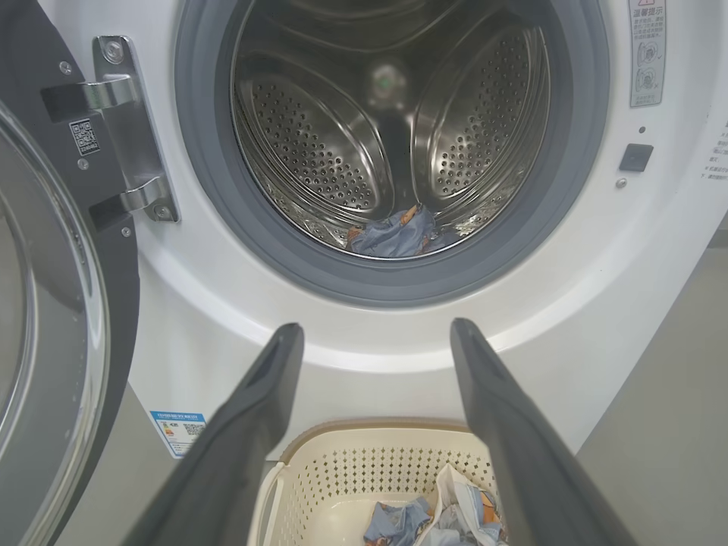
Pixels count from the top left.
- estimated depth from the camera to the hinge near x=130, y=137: 28.4 cm
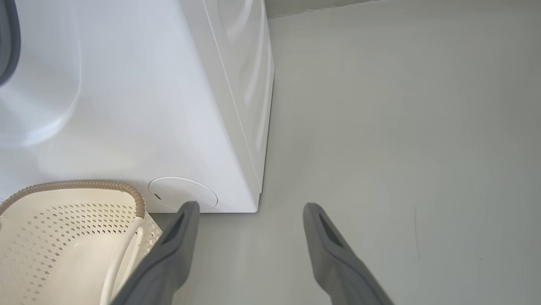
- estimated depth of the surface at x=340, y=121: 54.1 cm
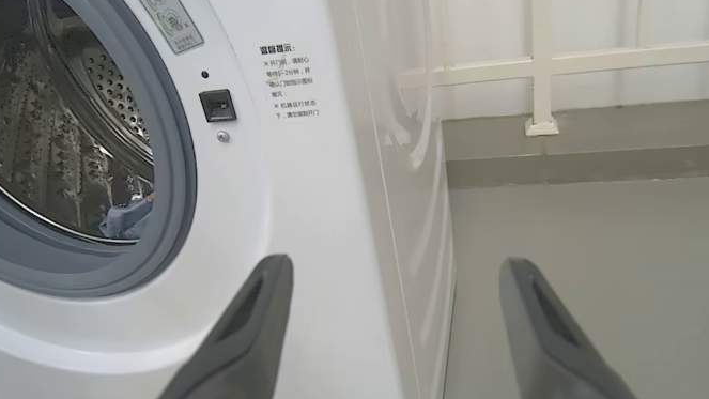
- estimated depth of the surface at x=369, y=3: 35.3 cm
